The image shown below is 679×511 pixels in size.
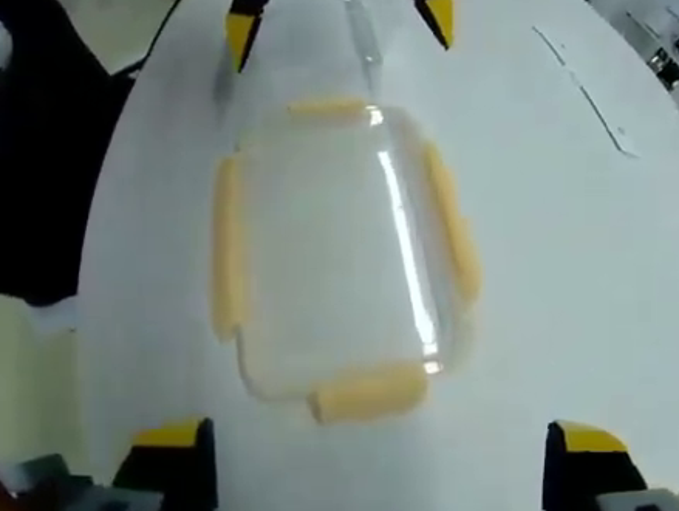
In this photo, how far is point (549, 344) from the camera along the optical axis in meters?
0.190

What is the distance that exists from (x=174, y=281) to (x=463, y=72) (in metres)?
0.331

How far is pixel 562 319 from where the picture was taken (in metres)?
0.198

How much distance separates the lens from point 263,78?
260 millimetres

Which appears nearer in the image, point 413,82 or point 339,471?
point 339,471

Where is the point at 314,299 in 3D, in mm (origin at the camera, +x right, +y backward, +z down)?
(-15, -189, 26)

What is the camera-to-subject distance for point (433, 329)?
0.188 meters

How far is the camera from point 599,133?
293 mm

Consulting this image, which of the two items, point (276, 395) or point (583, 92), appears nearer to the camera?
point (276, 395)

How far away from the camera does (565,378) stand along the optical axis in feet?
0.595

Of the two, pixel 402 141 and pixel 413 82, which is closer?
pixel 402 141

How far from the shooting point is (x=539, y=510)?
0.144 metres

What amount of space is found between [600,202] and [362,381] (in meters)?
0.289

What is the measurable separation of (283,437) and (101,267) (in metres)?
0.171

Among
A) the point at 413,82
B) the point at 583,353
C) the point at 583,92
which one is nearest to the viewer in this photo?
the point at 583,353

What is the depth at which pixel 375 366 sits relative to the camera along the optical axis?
0.582 ft

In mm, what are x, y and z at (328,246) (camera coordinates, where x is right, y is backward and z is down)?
(-7, -202, -5)

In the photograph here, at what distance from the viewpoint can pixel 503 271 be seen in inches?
8.16

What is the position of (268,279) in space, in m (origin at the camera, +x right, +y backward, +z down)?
(-0.043, -0.192, 0.014)

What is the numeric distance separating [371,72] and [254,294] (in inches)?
8.96

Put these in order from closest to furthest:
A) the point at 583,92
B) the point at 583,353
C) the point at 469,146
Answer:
1. the point at 583,353
2. the point at 469,146
3. the point at 583,92

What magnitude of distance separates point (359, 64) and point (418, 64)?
0.062 metres

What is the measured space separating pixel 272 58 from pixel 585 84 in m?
0.440
